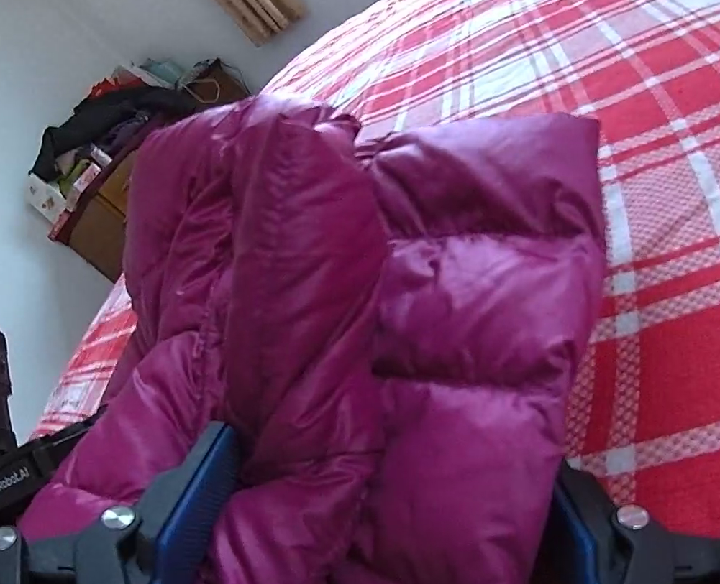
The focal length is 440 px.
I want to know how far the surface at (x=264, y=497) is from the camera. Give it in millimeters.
Somewhere near 90 mm.

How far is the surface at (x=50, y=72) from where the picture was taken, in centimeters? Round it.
The camera is 177 cm from the surface at (x=50, y=72).

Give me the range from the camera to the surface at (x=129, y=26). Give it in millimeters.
The depth is 1950 mm.

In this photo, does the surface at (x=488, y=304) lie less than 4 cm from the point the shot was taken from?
No

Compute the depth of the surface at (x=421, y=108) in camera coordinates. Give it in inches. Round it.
12 in from the camera.

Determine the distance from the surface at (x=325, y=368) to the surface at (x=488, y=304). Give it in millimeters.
About 40 mm.

